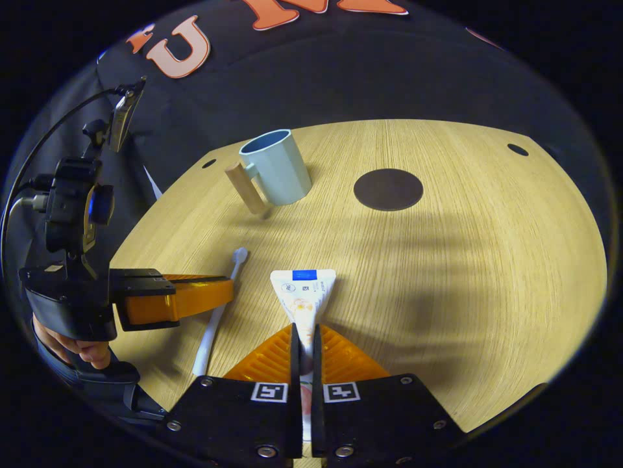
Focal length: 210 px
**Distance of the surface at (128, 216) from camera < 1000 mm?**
Yes

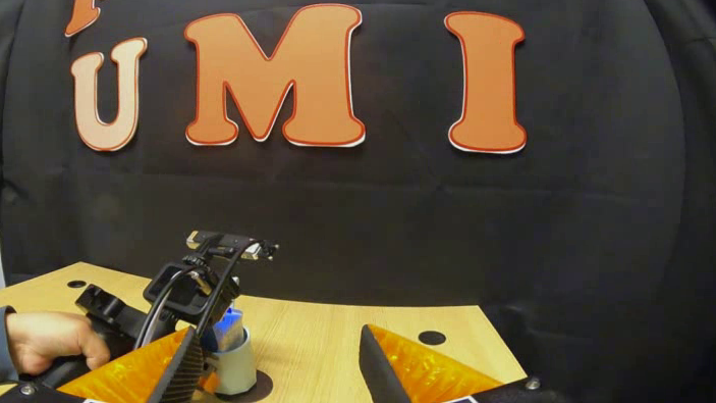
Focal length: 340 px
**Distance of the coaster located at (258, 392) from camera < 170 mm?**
No

